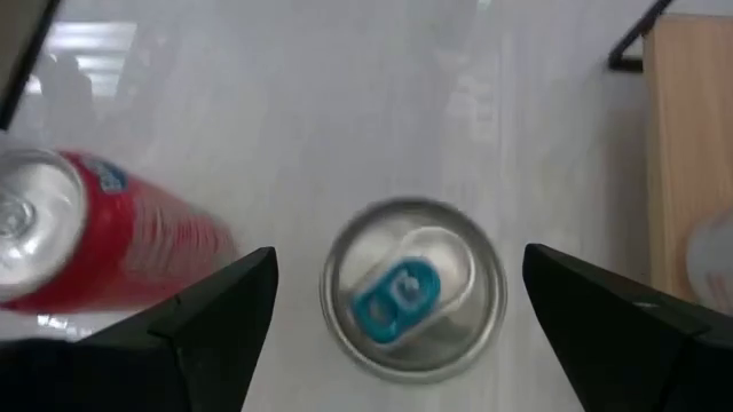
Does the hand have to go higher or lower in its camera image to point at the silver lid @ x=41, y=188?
Move the hand up.

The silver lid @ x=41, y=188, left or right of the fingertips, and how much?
Roughly 4.8 in left.

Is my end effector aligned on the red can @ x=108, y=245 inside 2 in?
no

